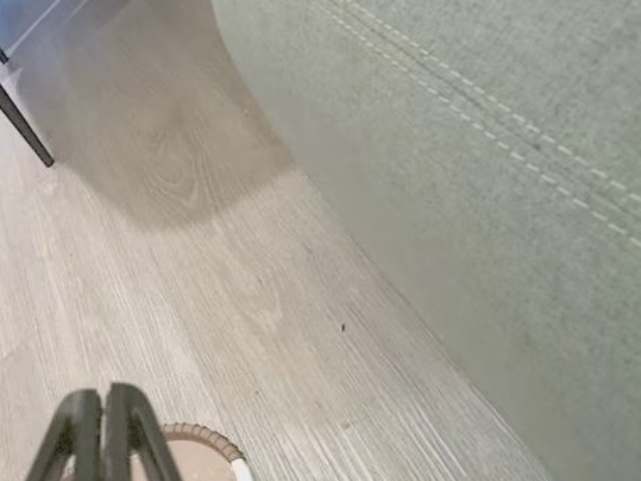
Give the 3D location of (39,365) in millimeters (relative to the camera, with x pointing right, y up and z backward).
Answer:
(-334, -152, -781)

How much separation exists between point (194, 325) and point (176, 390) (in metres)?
0.077

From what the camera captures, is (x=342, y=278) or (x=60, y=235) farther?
(x=60, y=235)

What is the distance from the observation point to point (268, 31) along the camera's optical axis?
0.422m

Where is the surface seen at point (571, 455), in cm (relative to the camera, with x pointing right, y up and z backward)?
(10.0, -9.0, -32.2)

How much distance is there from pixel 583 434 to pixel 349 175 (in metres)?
0.168

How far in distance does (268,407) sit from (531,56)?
42.7 cm

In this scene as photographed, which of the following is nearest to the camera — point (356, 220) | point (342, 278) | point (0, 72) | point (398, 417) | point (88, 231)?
point (356, 220)

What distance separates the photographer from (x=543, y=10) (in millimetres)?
269

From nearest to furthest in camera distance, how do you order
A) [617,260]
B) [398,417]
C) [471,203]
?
[617,260]
[471,203]
[398,417]

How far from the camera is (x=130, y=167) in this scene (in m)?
0.940

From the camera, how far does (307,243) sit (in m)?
0.718

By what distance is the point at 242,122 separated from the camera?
880 millimetres

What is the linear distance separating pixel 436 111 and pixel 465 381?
32.8 cm

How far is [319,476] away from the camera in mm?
568

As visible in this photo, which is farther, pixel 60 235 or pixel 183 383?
pixel 60 235

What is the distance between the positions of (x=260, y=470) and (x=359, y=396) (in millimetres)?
103

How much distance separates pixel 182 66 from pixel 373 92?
29.70 inches

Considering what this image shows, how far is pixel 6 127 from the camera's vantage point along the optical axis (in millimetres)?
1199

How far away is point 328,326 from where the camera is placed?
651 mm

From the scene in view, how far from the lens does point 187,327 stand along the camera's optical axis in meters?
0.718

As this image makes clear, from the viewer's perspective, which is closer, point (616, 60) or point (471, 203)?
point (616, 60)

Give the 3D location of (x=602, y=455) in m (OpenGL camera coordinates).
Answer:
(0.098, -0.078, -0.284)
